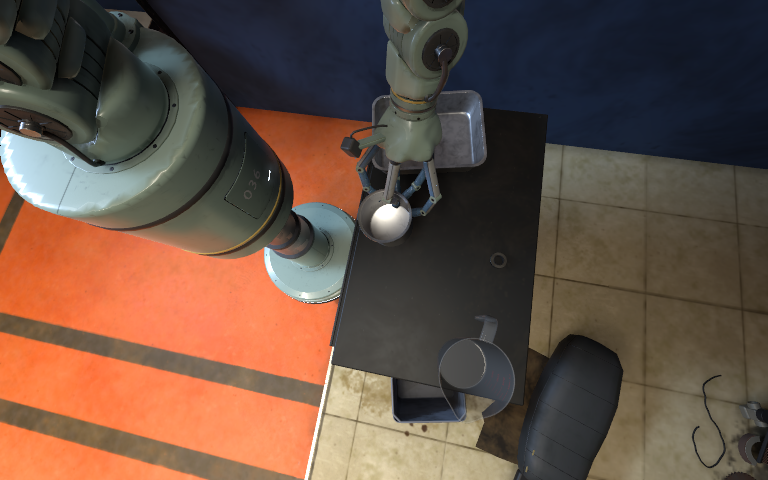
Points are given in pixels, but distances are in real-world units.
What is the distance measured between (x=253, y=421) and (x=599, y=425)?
4.805ft

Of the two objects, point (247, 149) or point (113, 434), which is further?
point (113, 434)

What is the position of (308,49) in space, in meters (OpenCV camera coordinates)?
(-0.317, -0.801, 1.305)

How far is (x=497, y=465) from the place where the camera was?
4.331 ft

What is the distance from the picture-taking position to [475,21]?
3.435 feet

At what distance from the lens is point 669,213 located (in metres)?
1.50

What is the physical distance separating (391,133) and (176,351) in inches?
66.40

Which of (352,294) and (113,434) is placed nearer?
(352,294)

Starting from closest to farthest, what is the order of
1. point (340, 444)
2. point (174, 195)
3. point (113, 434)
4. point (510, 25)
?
1. point (174, 195)
2. point (510, 25)
3. point (340, 444)
4. point (113, 434)

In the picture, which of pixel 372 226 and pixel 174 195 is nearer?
pixel 174 195

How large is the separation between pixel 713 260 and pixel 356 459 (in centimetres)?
186.1

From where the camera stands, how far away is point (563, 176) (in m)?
1.58

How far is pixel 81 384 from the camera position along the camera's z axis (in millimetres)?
1542

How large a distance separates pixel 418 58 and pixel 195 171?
32.8cm

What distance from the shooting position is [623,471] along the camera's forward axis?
1279mm

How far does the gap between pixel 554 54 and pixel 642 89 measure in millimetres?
396

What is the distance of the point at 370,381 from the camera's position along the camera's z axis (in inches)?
56.55

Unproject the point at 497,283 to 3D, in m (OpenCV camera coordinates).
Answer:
(0.243, 0.093, 0.665)

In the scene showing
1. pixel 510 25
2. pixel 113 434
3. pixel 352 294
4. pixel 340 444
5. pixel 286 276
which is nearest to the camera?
pixel 352 294

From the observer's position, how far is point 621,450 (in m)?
1.30

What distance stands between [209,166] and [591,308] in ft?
5.29

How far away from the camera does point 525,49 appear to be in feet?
3.66

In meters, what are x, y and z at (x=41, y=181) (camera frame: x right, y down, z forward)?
(-0.444, -0.076, 0.402)
